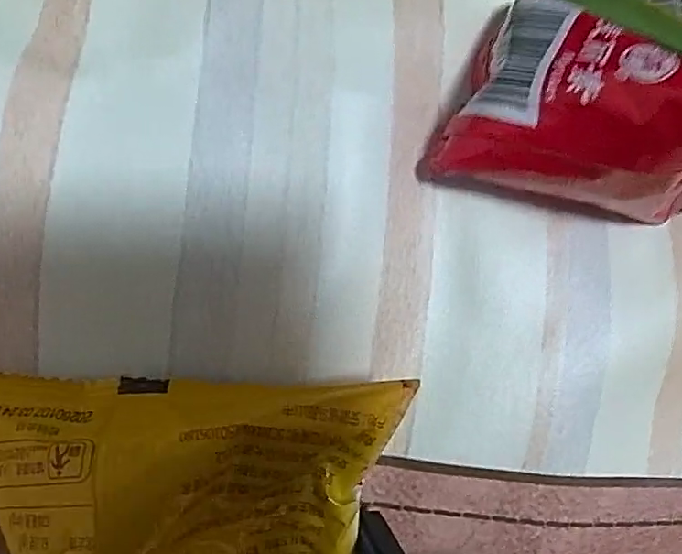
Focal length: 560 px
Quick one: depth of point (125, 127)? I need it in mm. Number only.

118

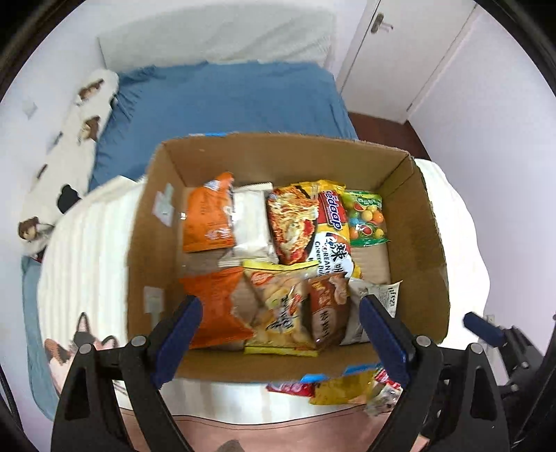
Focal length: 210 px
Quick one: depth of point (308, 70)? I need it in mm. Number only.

952

